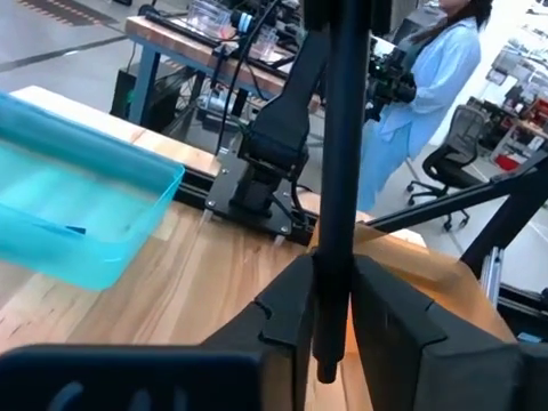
Is the thin black pen at <331, 171> less than 0.05 m from where the fingers end?
[1] Yes [2] No

[1]

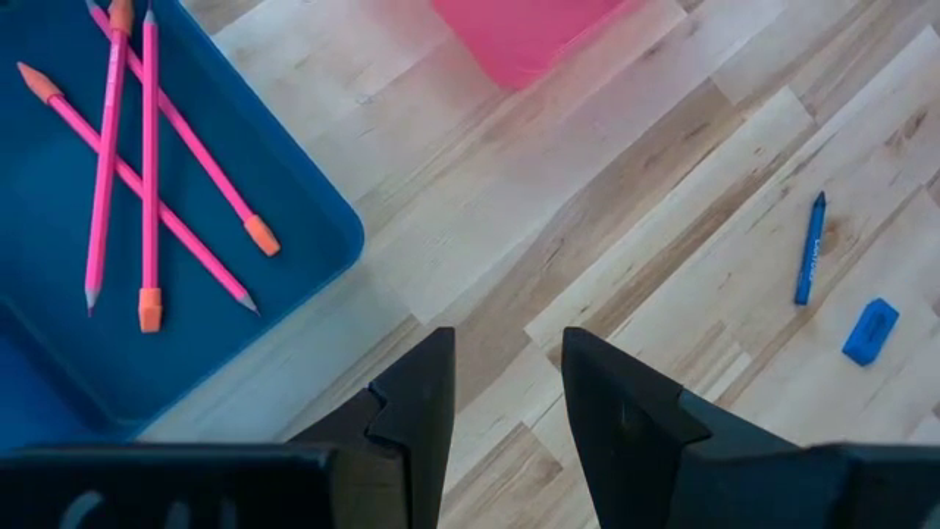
Is the dark blue translucent bin at <88, 331> less than 0.4 m from where the fingers end?
[1] Yes [2] No

[1]

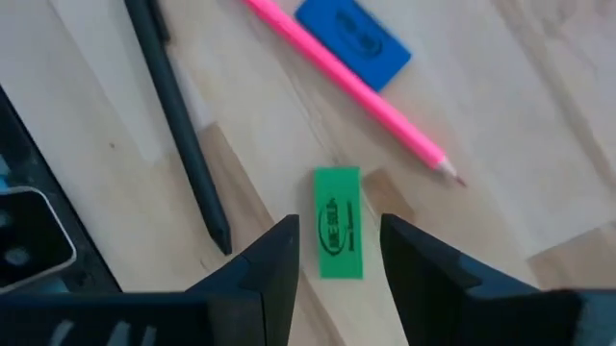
Is the pink pencil less than 0.03 m from where the fingers end?
[1] Yes [2] No

[2]

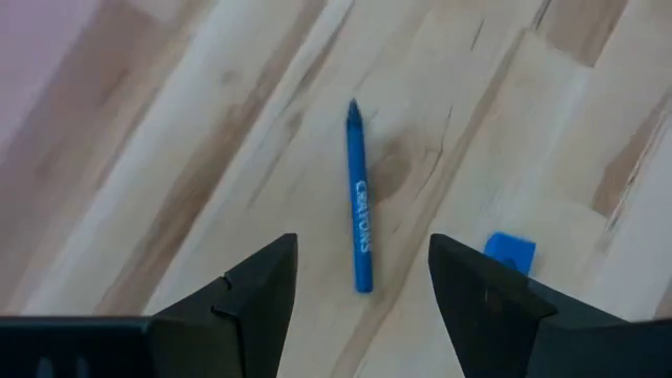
Is the blue crayon less than 0.02 m from where the fingers end?
[1] Yes [2] No

[2]

